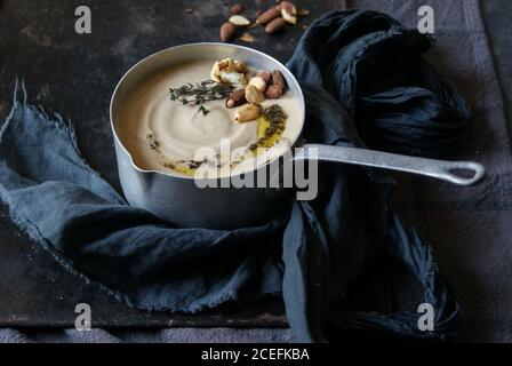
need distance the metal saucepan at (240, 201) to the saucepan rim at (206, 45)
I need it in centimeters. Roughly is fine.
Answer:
Roughly 16cm in a straight line.
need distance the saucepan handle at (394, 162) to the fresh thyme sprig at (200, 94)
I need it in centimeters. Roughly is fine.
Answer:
Roughly 19cm in a straight line.
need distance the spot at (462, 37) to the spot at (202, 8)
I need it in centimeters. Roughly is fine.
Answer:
Roughly 28cm in a straight line.
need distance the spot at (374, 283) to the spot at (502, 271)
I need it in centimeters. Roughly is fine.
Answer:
Roughly 11cm in a straight line.
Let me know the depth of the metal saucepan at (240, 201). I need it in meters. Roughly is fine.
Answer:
Somewhere near 0.83m.
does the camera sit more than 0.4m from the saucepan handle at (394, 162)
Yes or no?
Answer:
yes
